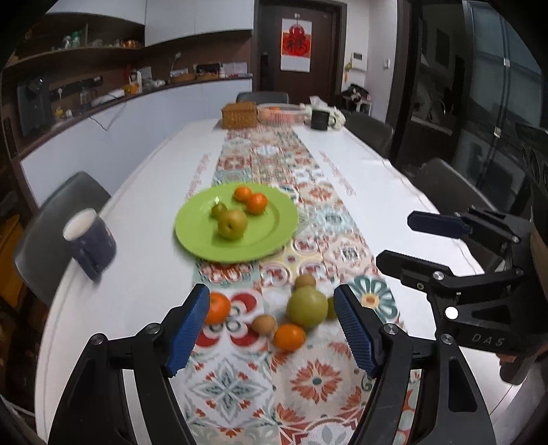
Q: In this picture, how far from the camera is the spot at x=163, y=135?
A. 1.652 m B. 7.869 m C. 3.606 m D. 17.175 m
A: A
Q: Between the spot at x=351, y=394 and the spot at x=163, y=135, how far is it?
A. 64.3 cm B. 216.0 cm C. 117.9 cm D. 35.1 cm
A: B
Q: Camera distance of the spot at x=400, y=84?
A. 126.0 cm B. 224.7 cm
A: A
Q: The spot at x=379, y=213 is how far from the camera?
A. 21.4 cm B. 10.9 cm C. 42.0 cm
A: C
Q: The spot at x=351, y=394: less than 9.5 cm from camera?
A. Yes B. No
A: B
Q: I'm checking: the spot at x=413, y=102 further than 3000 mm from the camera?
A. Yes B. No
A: B
